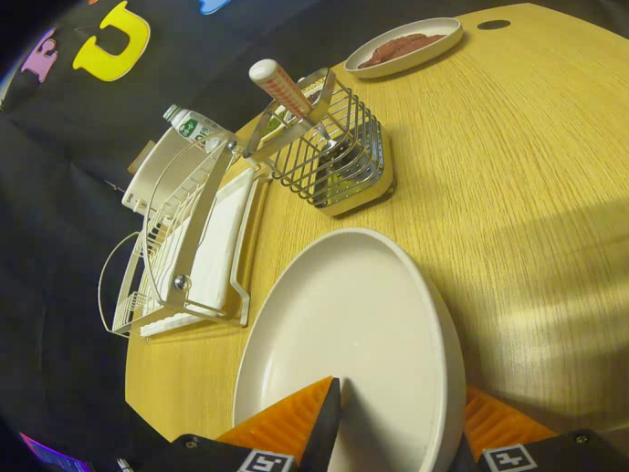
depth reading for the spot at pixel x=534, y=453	42 mm
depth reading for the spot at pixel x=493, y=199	160 mm
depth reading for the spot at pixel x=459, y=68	269 mm
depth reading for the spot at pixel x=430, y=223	186 mm
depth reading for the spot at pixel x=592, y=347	81 mm
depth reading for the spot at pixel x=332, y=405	114 mm
